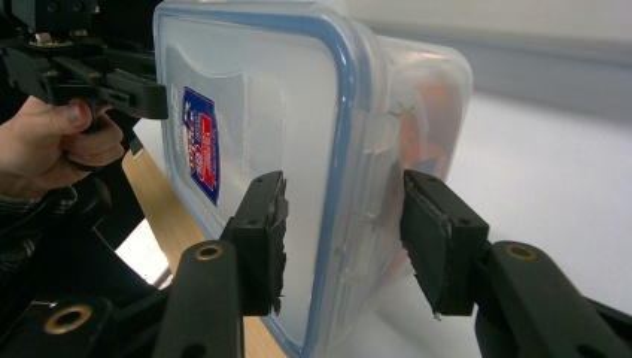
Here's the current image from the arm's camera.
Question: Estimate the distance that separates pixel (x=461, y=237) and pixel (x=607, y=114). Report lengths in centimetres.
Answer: About 17.1 centimetres.

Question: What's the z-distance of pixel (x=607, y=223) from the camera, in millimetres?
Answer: About 151 millimetres.

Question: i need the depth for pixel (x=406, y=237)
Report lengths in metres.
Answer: About 0.097 metres.

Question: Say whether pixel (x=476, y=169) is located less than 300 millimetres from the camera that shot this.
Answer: Yes.

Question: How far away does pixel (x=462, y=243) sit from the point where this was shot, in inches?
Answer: About 2.8 inches.

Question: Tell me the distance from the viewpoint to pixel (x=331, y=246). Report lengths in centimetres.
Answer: About 9.1 centimetres.

